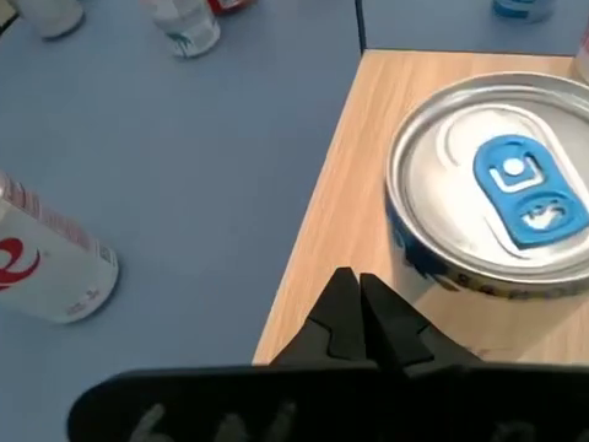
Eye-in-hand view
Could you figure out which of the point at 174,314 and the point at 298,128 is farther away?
the point at 298,128
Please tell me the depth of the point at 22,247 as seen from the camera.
232 mm
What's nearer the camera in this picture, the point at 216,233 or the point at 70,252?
the point at 70,252
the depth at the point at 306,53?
389 mm
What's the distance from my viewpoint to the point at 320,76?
368 mm
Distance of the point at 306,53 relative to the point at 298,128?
97 mm
